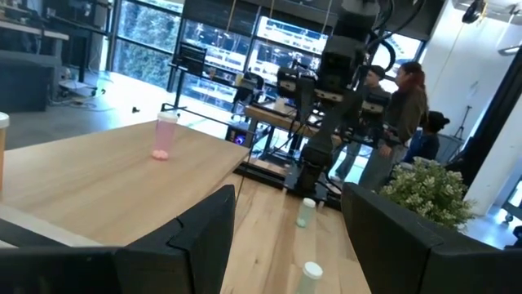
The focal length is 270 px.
> Would you be wrong to say the pink white-capped bottle seen at 167,118 is in neither the centre nor the right of the picture?
no
> From the viewpoint of someone looking back toward the camera, is the pink white-capped bottle seen at 167,118 right of the white cap seen at 312,270?
yes
> Treating the image as a 2D array with row 0 at the bottom, is the white cap seen at 312,270 in a higher-numbered row than the pink white-capped bottle seen at 167,118?
no
